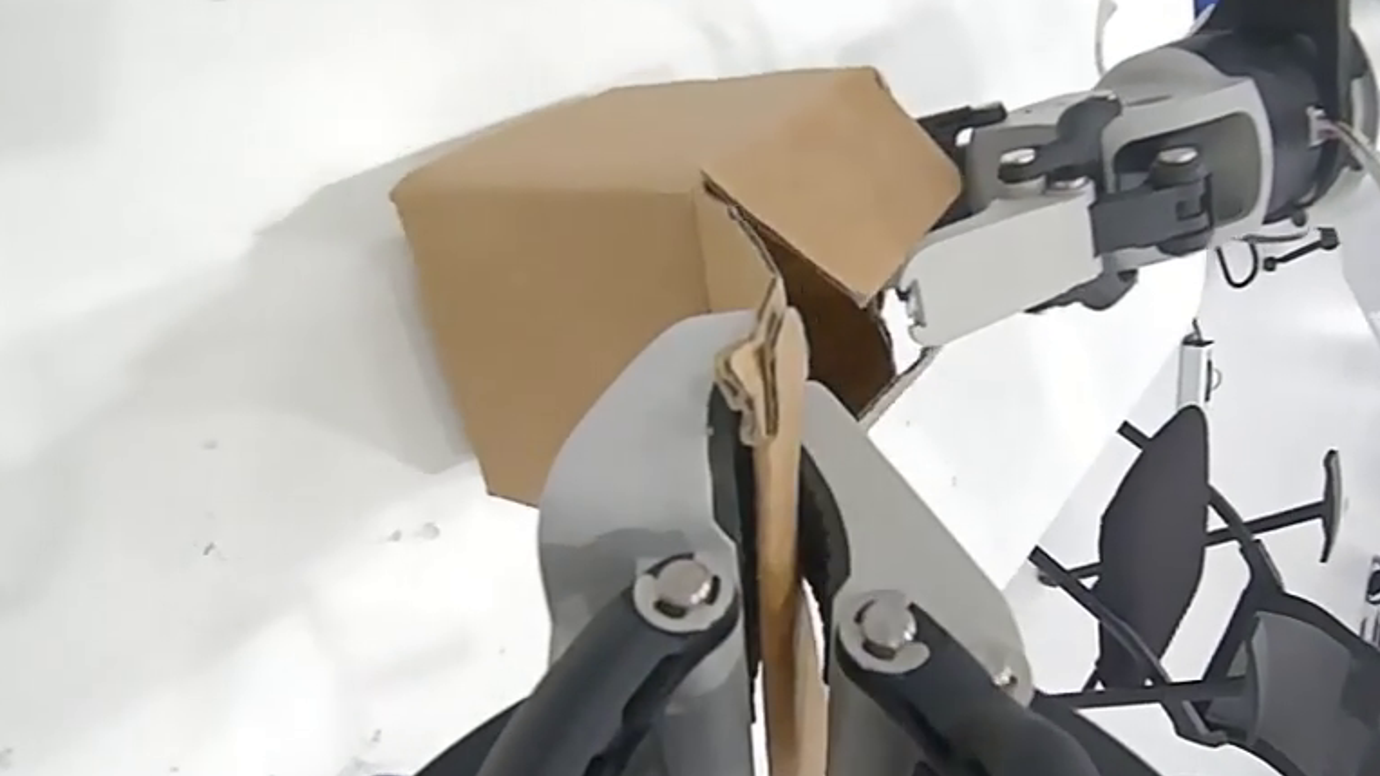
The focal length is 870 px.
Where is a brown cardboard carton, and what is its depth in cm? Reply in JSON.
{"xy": [570, 230], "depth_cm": 16.8}
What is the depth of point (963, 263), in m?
0.18
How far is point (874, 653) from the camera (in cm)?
8.7
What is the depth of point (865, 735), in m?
0.09
